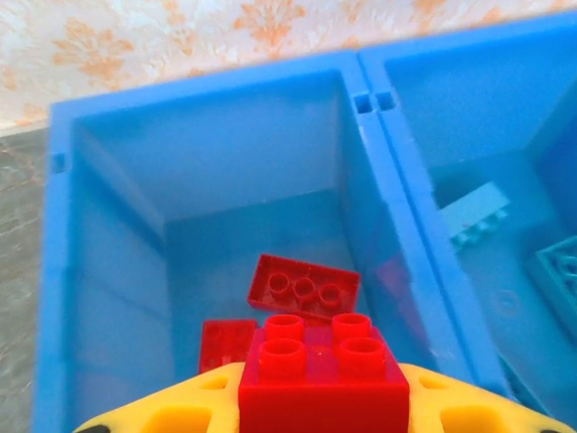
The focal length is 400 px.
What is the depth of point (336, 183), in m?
0.280
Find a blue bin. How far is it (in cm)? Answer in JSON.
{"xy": [529, 109], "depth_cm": 25.9}
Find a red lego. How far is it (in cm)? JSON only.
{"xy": [323, 399], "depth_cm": 6.4}
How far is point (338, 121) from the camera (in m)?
0.221
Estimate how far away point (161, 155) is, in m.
0.220
